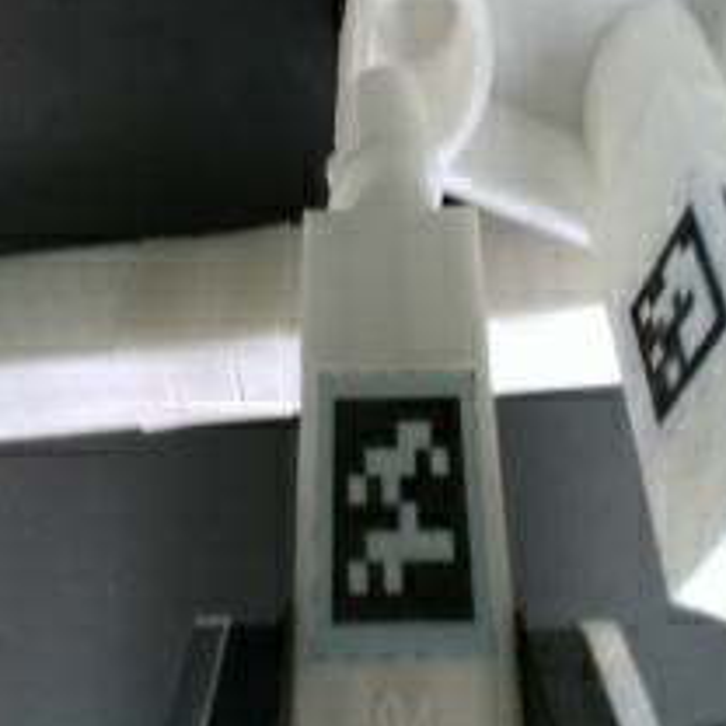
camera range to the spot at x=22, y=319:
7.0 inches
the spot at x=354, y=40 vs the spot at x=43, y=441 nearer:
the spot at x=354, y=40
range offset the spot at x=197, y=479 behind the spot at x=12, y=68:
3.4 inches
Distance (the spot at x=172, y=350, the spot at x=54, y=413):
1.8 inches
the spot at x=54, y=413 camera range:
7.1 inches
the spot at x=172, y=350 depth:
6.6 inches
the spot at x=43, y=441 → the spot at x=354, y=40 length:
7.2 inches
